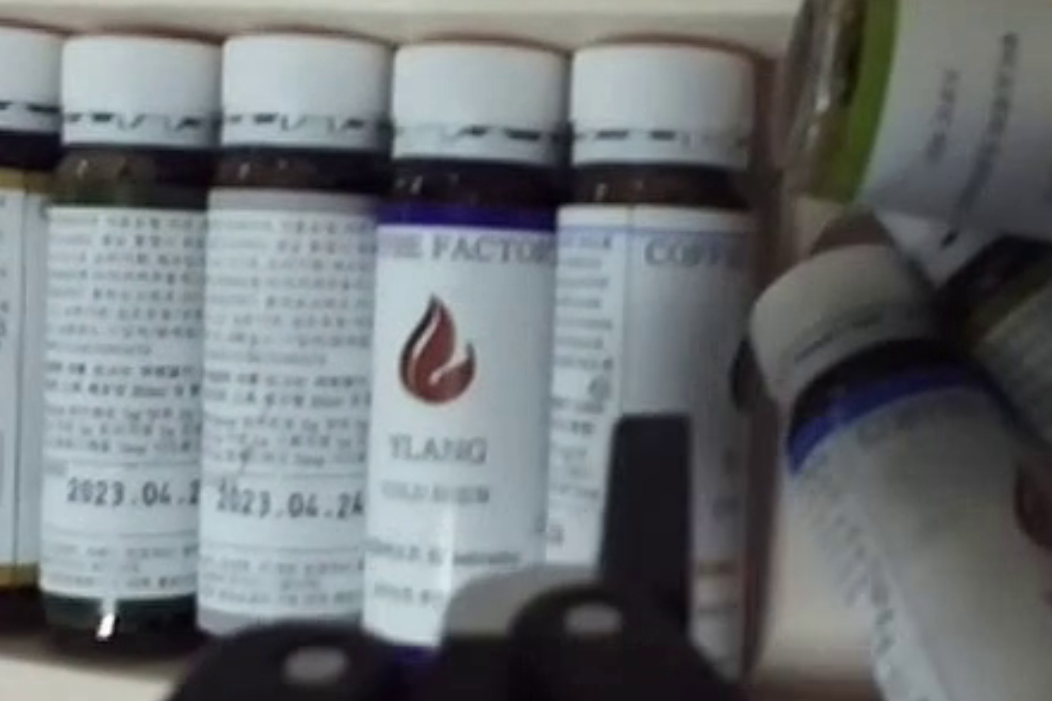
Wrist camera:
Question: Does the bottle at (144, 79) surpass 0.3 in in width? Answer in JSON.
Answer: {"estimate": true}

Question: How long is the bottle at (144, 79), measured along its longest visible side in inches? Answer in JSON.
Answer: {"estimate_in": 3}

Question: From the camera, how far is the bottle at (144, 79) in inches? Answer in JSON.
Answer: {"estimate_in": 9}

